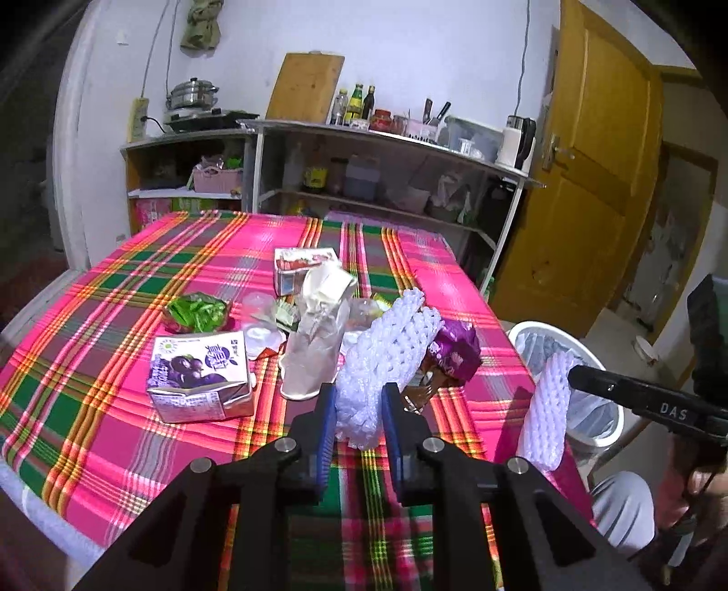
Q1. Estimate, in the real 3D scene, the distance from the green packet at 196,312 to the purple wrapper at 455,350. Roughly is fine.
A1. Approximately 221 millimetres.

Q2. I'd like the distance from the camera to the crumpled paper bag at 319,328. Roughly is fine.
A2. Approximately 165 millimetres.

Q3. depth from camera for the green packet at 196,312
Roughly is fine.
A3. Approximately 217 millimetres.

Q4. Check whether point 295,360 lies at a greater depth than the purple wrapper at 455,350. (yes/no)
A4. No.

